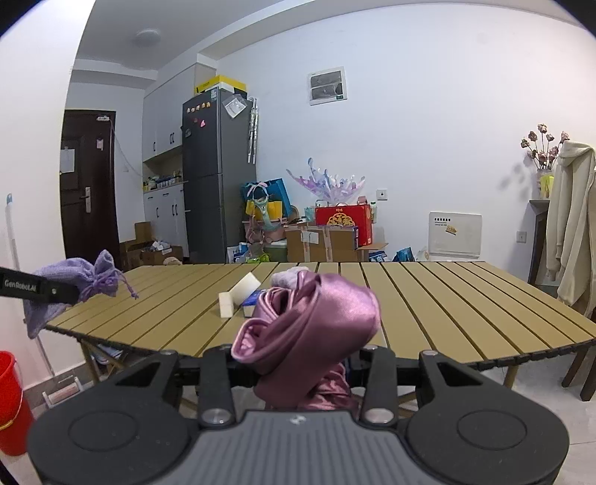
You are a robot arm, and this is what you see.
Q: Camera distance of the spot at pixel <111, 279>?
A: ~220mm
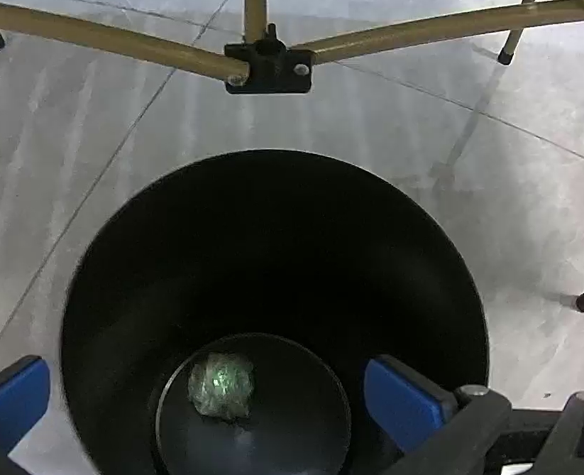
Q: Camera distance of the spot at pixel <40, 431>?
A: ~459mm
